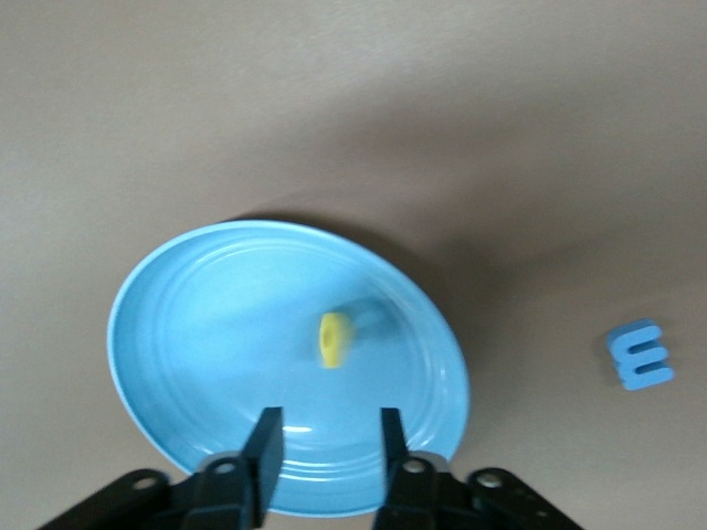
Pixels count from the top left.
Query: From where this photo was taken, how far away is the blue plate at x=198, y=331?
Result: Its depth is about 9.6 inches.
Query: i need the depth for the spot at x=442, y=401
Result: That's 8.9 inches.
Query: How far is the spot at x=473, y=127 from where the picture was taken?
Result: Close to 7.4 inches.
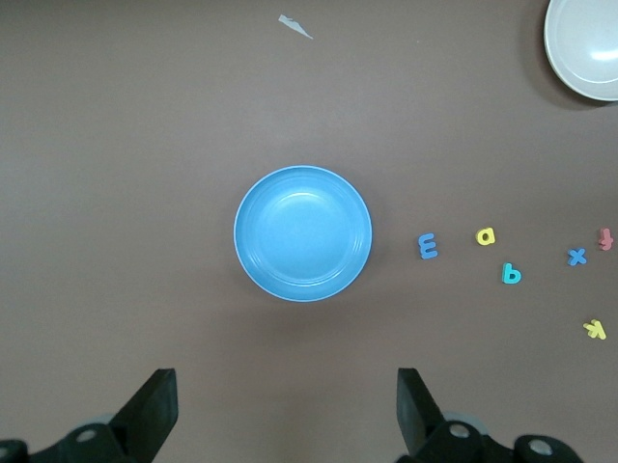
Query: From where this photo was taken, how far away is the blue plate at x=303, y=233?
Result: Its depth is about 21.8 inches.
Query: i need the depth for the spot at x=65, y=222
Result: That's 21.9 inches.
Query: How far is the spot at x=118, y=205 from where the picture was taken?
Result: Close to 21.8 inches.
